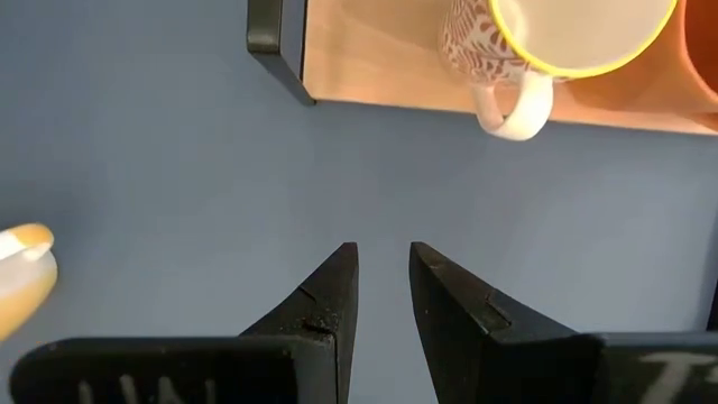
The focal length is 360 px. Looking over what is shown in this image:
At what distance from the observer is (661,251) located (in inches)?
13.50

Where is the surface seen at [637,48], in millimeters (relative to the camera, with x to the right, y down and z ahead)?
(121, -66, 155)

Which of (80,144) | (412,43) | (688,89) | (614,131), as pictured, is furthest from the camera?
(614,131)

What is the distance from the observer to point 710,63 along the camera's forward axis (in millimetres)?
216

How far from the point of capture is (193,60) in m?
0.282

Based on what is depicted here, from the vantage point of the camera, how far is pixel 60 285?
0.985ft

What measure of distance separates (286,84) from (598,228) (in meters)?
0.309

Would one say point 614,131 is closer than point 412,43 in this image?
No

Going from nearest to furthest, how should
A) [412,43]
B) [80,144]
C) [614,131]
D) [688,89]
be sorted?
[688,89] → [412,43] → [80,144] → [614,131]

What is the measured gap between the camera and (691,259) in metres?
0.348

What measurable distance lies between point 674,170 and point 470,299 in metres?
0.376

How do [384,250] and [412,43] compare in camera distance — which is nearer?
[412,43]

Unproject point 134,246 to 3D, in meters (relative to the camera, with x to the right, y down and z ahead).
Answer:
(-0.185, 0.036, 0.300)

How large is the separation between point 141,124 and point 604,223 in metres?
0.409

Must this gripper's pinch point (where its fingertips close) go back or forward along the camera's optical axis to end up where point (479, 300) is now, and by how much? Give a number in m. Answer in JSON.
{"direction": "back", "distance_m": 0.038}

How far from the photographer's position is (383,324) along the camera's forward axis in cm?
32.9

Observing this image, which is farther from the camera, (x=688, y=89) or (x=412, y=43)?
(x=412, y=43)

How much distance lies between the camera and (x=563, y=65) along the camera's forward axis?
16.2cm

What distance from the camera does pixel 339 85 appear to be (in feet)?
0.834

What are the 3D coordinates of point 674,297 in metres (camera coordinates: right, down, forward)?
(0.311, 0.092, 0.352)

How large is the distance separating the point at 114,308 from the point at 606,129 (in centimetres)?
45.3

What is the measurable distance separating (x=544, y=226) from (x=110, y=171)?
37.2 centimetres

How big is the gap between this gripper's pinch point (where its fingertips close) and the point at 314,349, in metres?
0.069

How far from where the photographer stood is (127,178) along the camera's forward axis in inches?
11.49

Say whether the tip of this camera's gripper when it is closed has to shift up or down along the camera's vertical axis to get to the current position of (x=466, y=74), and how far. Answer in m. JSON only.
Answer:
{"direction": "up", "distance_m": 0.098}

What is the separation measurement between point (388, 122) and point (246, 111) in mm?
116

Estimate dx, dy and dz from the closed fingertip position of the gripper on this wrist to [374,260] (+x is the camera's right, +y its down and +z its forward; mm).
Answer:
(5, 32, 211)
